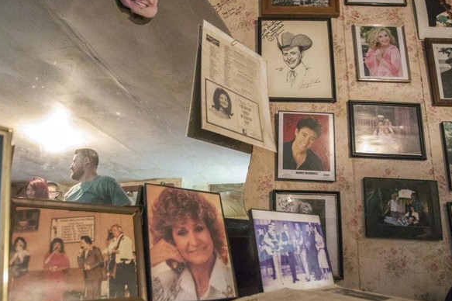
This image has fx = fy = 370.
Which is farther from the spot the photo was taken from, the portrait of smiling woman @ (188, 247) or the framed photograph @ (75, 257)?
I think the portrait of smiling woman.

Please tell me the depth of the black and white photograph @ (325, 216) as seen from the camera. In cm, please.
109.3 centimeters.

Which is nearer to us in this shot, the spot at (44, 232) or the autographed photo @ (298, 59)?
Looks like the spot at (44, 232).

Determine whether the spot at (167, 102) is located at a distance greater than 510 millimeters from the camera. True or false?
True

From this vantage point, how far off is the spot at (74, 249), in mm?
It's about 638 millimeters away.

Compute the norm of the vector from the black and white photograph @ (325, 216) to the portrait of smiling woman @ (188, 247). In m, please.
Just about 0.519 meters.

